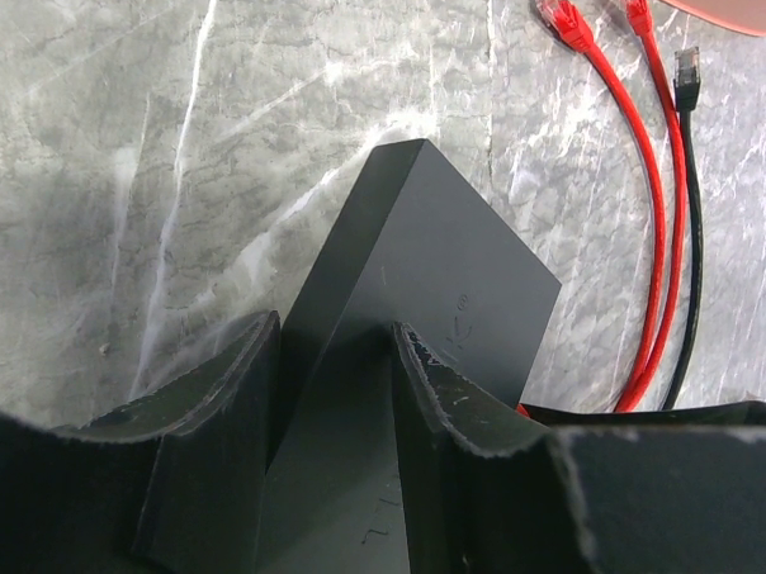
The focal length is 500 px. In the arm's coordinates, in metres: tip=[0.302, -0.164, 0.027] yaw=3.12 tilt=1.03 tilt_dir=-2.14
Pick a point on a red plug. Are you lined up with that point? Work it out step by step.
Red plug: pixel (556, 9)
Spot straight below the gripper: (338, 332)
Gap right in the picture ≈ 0.127 m
Gap up in the picture ≈ 0.135 m
Picture right, in the arm's axes = (cos(yaw), sin(yaw)) = (cos(3.12), sin(3.12)) = (-1.000, 0.022)
Picture up, in the arm's axes = (-sin(yaw), cos(yaw)) = (-0.022, -1.000)
Move = gap right × picture right + gap up × picture up = 0.127 × (-1.000, 0.022) + 0.135 × (-0.022, -1.000) = (-0.130, -0.132) m
New position = tip + move = (0.302, -0.164) + (-0.130, -0.132) = (0.172, -0.296) m
Length of the move = √((-0.130)² + (-0.132)²) = 0.185 m
Lined up (within 0.02 m)? 0.185 ≥ 0.02, so no
